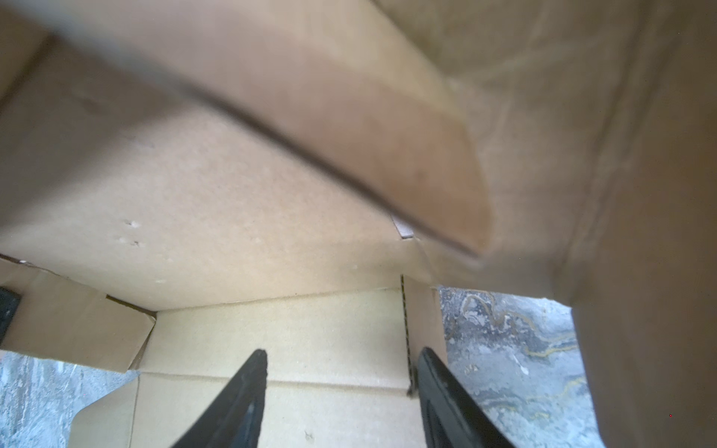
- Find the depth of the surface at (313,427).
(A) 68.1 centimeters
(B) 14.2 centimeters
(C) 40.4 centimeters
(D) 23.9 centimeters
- B
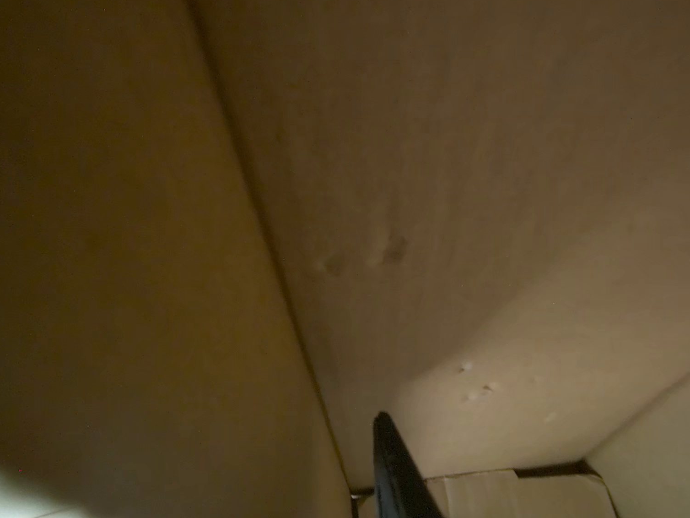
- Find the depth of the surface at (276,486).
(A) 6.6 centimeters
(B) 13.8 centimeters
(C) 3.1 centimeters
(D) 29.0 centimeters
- A
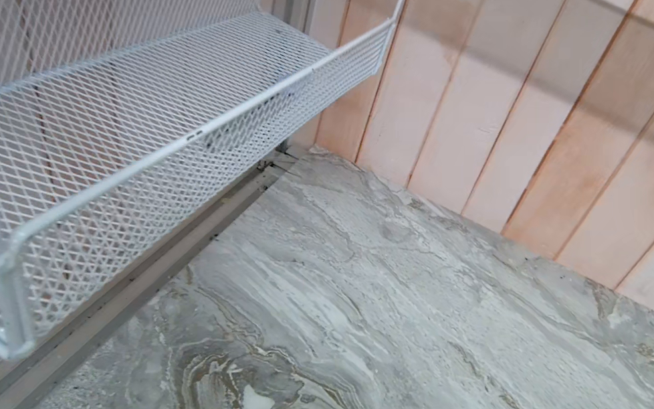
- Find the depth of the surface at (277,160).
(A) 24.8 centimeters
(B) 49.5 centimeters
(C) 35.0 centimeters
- B
